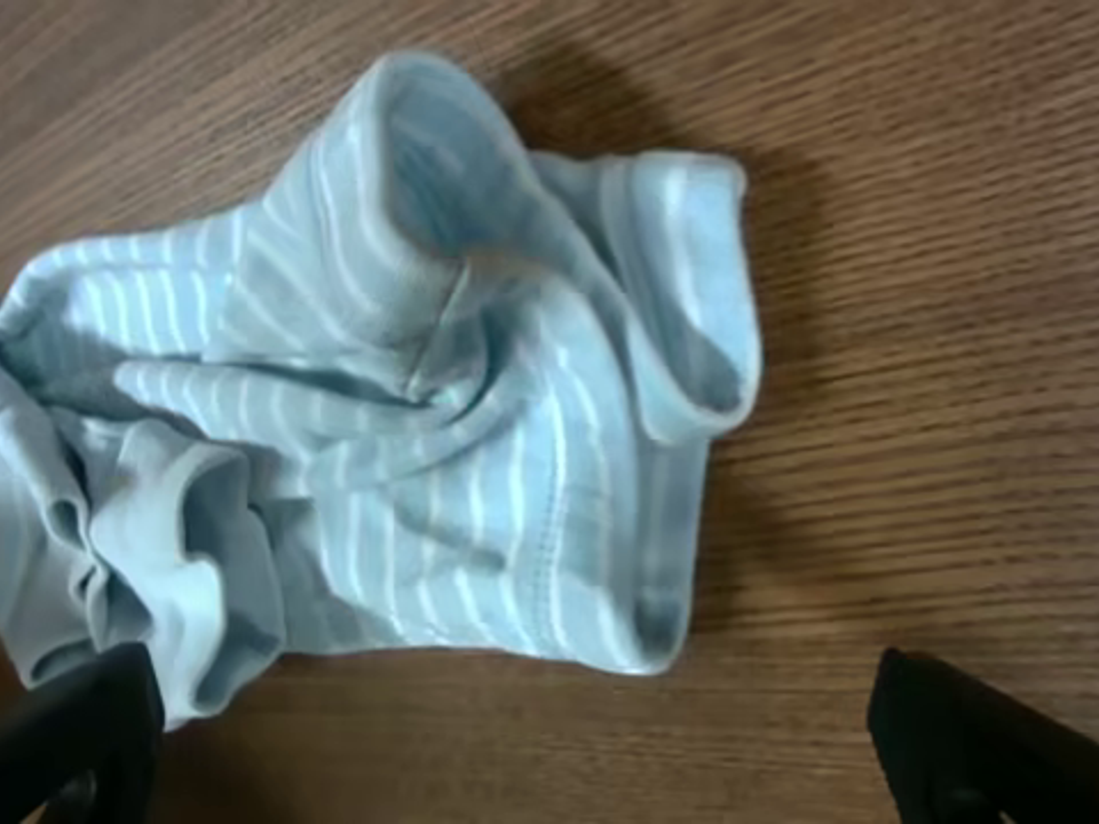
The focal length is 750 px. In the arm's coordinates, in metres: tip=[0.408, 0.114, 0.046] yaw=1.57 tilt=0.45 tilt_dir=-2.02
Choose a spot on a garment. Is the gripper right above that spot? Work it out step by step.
Garment: pixel (344, 408)
Spot straight below the gripper: (617, 568)
Gap right in the picture: about -0.056 m
Gap up in the picture: about 0.022 m
Picture right, in the arm's axes = (cos(yaw), sin(yaw)) = (cos(1.57), sin(1.57)) = (0.001, 1.000)
Picture up, in the arm's axes = (-sin(yaw), cos(yaw)) = (-1.000, 0.001)
Move = gap right * picture right + gap up * picture up = -0.056 * (0.001, 1.000) + 0.022 * (-1.000, 0.001) = (-0.022, -0.056) m
Goal = tip + move = (0.408, 0.114) + (-0.022, -0.056) = (0.386, 0.058) m
Distance to move = sqrt((-0.022)^2 + (-0.056)^2) = 0.060 m
Lined up (within 0.02 m)? 0.060 >= 0.02, so no
